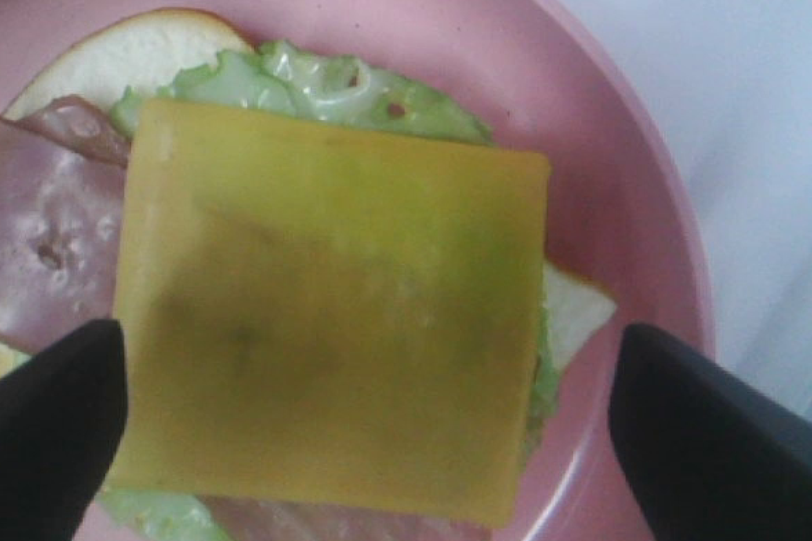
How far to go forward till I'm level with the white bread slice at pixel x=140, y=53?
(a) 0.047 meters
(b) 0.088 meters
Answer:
a
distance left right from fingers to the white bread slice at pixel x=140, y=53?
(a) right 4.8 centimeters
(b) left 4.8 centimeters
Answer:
b
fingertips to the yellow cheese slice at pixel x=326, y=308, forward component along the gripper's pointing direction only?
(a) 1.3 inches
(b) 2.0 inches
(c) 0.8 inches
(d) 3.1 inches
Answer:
c
